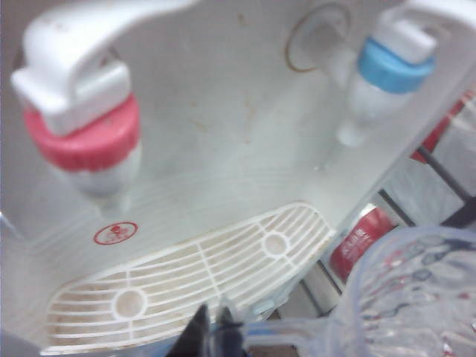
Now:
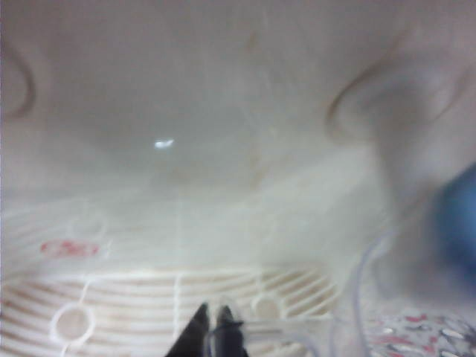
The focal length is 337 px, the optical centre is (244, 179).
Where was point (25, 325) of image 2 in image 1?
[92, 319]
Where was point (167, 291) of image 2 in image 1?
[194, 256]
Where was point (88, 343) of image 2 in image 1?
[147, 313]
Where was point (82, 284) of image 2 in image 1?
[124, 273]
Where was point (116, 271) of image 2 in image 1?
[149, 252]
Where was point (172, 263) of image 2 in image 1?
[193, 229]
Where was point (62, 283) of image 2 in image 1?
[108, 278]
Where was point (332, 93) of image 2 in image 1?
[284, 40]
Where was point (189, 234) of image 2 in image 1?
[206, 190]
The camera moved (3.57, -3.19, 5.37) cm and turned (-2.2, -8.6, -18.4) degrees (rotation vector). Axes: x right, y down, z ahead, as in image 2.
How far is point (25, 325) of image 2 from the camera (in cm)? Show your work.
Match in image 1: (92, 319)
Lens distortion: small
Corrected for the turn = (92, 319) rotated by (2.2, 8.6, 18.4) degrees = (119, 253)
Shift in x = 119 − 25 = 94 px
Pixels from centre = 119 − 244 = -125 px
Depth = (focal length × move right − pixels from centre × move ahead) / shift = (337 × 3.57 − (-125) × 5.37) / 94 = (1203.09 − (-671.25)) / 94 = 1874.34 / 94 = 19.9 cm
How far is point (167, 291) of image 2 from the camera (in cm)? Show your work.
Match in image 1: (194, 256)
Lens distortion: small
Corrected for the turn = (194, 256) rotated by (2.2, 8.6, 18.4) degrees = (225, 230)
Shift in y = 230 − 291 = -61 px
Pixels from centre = 230 − 179 = 51 px
Depth = (focal length × move down − pixels from centre × move ahead) / shift = (337 × (-3.19) − 51 × 5.37) / (-61) = (-1075.03 − 273.87) / (-61) = -1348.9 / (-61) = 22.1 cm
